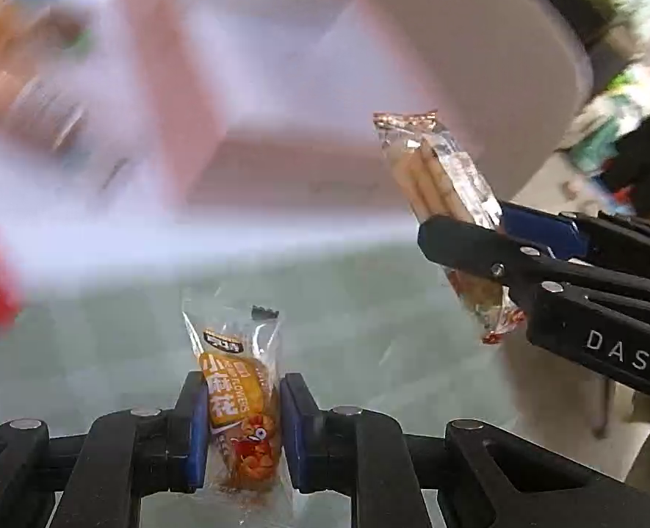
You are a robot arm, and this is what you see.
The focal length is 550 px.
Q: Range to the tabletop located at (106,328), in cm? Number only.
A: 22.0
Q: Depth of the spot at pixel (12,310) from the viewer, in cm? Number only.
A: 19.7
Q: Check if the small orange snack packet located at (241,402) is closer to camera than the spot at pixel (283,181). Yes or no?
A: yes
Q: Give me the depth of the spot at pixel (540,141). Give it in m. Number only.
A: 0.720
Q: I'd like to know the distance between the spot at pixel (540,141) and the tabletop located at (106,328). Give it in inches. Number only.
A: 26.3
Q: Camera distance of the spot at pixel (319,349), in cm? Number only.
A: 28.2
